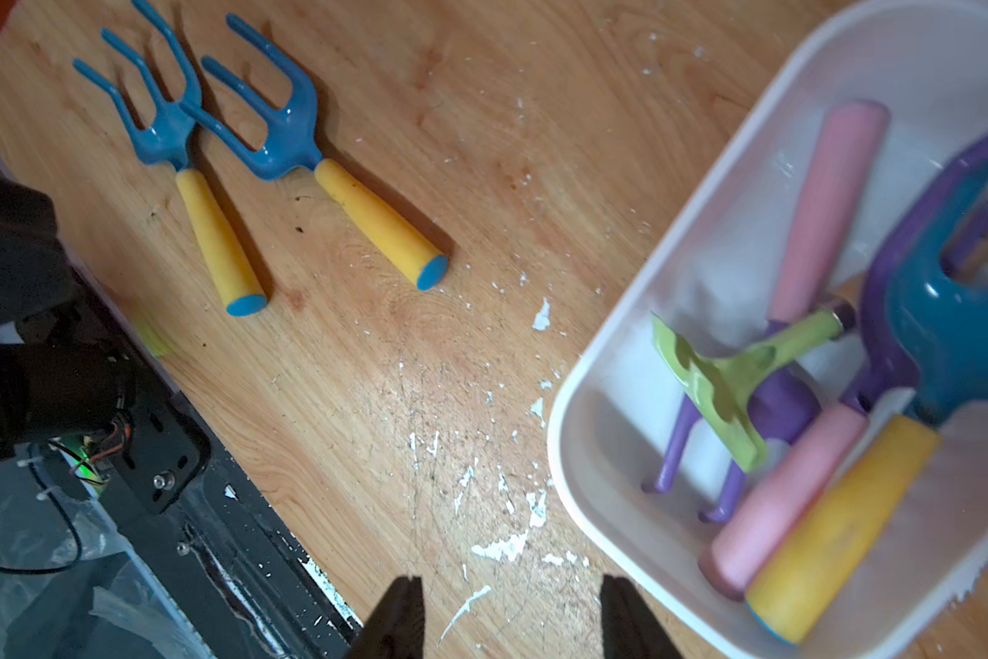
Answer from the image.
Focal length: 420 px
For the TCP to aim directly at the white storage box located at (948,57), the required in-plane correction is 17 centimetres to the right and 12 centimetres up.
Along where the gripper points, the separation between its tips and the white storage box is 15 centimetres.
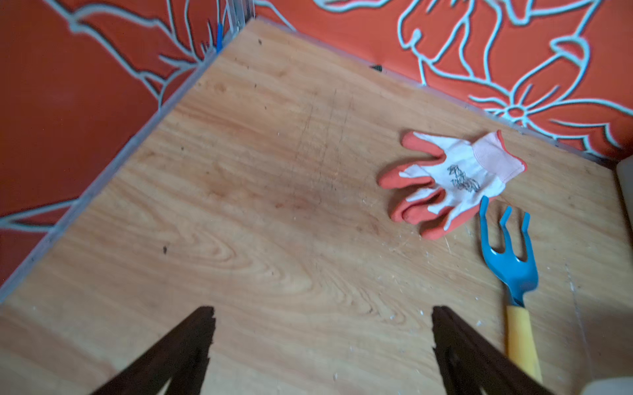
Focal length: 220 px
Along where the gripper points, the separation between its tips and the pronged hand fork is 12 centimetres.
